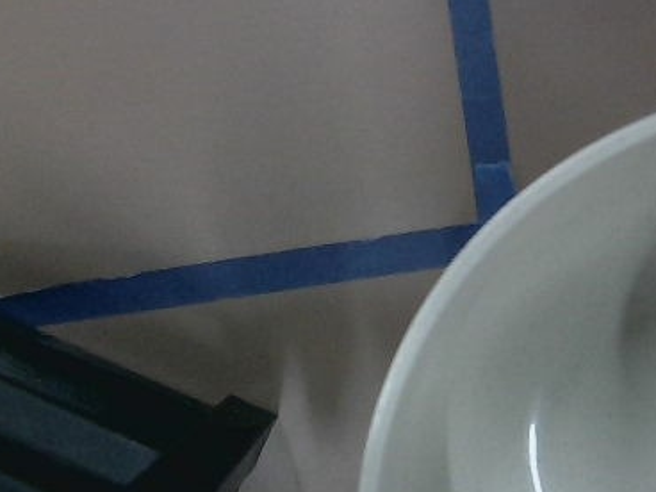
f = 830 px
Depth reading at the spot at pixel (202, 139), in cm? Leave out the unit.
21.2
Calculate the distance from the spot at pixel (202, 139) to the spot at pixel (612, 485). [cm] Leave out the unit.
13.4
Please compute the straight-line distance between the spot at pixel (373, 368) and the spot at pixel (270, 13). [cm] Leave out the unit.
9.1
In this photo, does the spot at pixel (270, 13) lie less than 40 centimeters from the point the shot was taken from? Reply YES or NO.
YES.
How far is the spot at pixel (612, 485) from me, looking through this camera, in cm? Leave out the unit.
19.9
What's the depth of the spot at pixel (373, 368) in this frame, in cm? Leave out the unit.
20.9
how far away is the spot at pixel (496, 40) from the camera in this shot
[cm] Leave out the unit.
19.9
